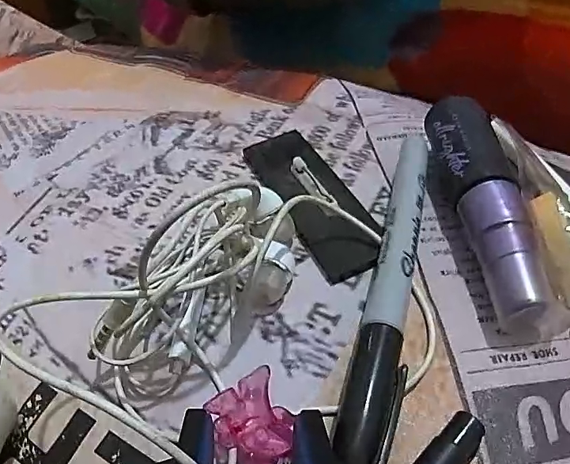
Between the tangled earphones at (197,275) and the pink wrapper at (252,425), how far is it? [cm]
5.7
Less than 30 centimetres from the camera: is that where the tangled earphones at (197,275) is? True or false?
True
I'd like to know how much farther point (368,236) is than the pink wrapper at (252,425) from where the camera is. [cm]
4.1
